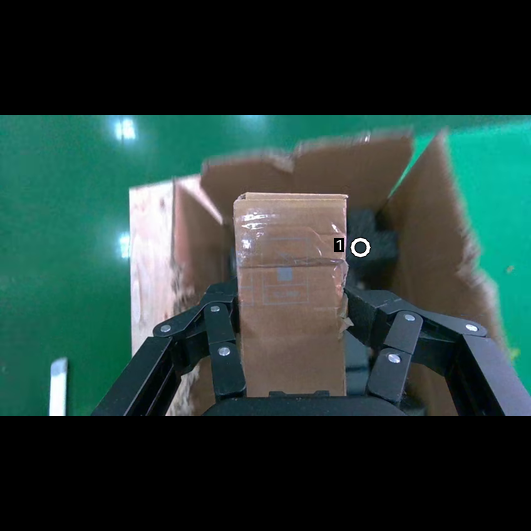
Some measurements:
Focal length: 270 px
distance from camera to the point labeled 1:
41.0 centimeters
